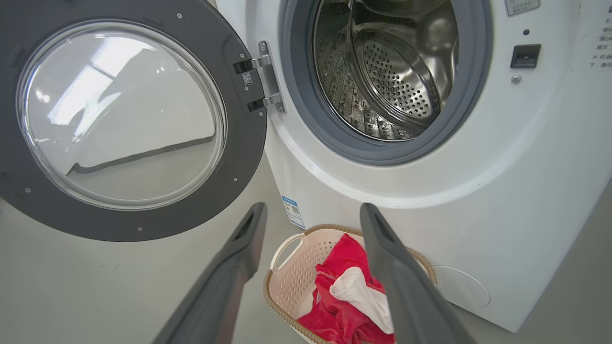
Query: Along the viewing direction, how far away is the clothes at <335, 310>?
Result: about 16.6 inches
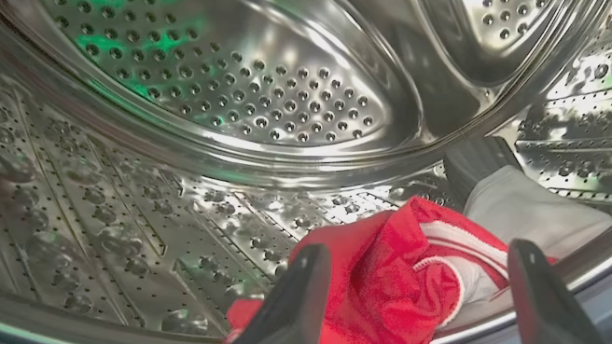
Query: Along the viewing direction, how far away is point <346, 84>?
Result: about 15.7 inches
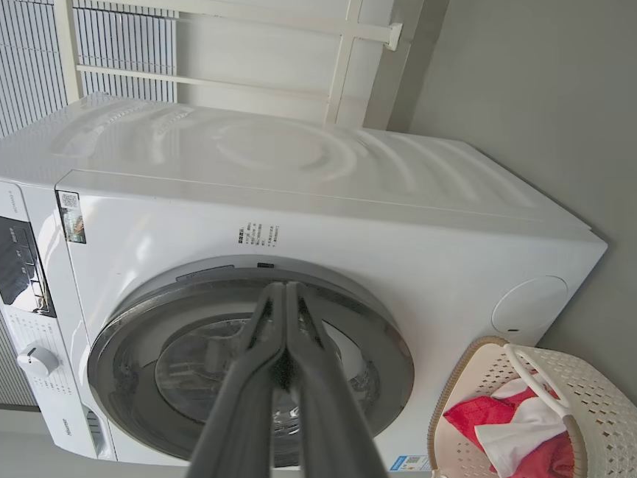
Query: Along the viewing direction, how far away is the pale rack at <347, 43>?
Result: about 45.4 inches
